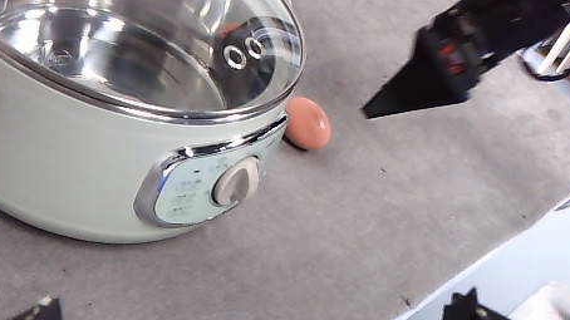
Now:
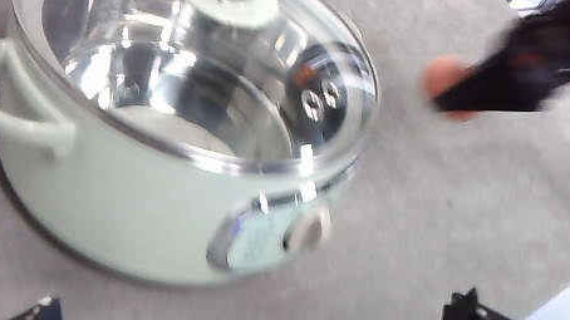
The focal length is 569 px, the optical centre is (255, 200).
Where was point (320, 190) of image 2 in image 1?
[248, 141]
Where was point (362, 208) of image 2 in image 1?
[298, 174]
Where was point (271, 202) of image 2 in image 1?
[197, 151]
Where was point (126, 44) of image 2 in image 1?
[53, 10]
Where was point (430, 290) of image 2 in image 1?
[363, 249]
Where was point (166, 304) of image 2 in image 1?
[99, 263]
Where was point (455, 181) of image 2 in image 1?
[389, 149]
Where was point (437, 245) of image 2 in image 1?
[371, 208]
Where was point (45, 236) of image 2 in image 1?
out of view
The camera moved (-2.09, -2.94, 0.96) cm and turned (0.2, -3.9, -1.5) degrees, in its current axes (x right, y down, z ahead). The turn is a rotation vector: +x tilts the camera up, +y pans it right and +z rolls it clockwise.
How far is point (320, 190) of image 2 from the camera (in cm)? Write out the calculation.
Same point in image 1: (248, 141)
Lens distortion: small
Without the rotation = (248, 141) rotated by (-0.2, 3.9, 1.5) degrees = (288, 143)
Shift in y = 143 - 190 = -47 px
Pixels from centre = 143 - 200 = -57 px
Depth = (focal length × move down - pixels from centre × move ahead) / shift = (569 × (-2.94) - (-57) × 0.96) / (-47) = (-1672.86 - (-54.72)) / (-47) = -1618.14 / (-47) = 34.4 cm
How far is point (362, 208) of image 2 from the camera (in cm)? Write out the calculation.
Same point in image 1: (298, 174)
Lens distortion: small
Without the rotation = (298, 174) rotated by (-0.2, 3.9, 1.5) degrees = (338, 177)
Shift in y = 177 - 208 = -31 px
Pixels from centre = 177 - 200 = -23 px
Depth = (focal length × move down - pixels from centre × move ahead) / shift = (569 × (-2.94) - (-23) × 0.96) / (-31) = (-1672.86 - (-22.08)) / (-31) = -1650.78 / (-31) = 53.3 cm
